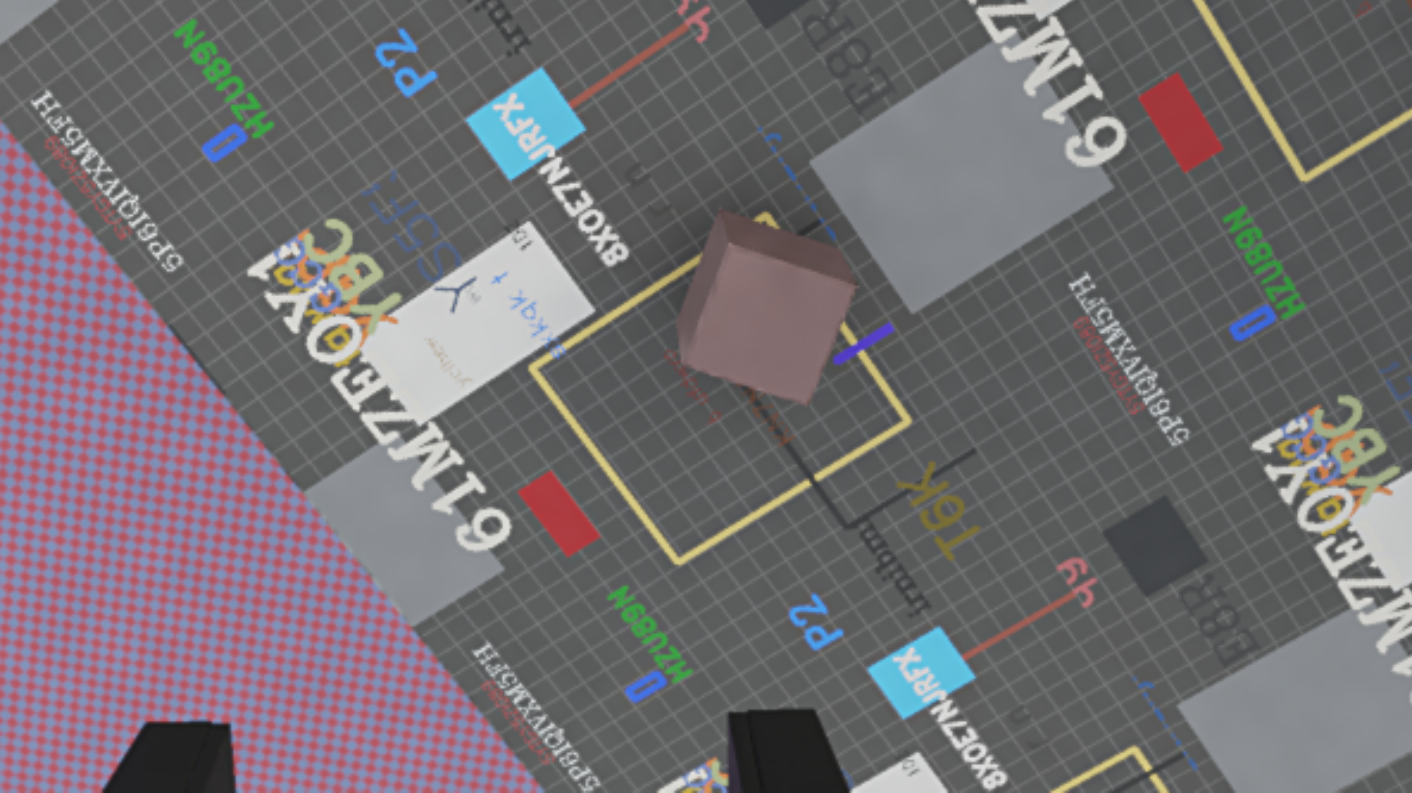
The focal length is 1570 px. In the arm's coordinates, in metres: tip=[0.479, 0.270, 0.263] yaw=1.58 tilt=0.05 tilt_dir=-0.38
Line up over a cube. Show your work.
Cube: at (765, 308)
Going straight down, the gripper lands at: (564, 71)
Gap right in the image ≈ 0.056 m
Gap up in the image ≈ -0.061 m
Image right, in the arm's axes = (cos(yaw), sin(yaw)) = (cos(1.58), sin(1.58)) = (-0.009, 1.000)
Image up, in the arm's axes = (-sin(yaw), cos(yaw)) = (-1.000, -0.009)
Move = gap right × image right + gap up × image up = 0.056 × (-0.009, 1.000) + (-0.061) × (-1.000, -0.009) = (0.060, 0.057) m
New position = tip + move = (0.479, 0.270) + (0.060, 0.057) = (0.539, 0.327) m
Distance to move = √(0.060² + 0.057²) = 0.083 m
Already lined up (within 0.02 m)? 0.083 ≥ 0.02, so no
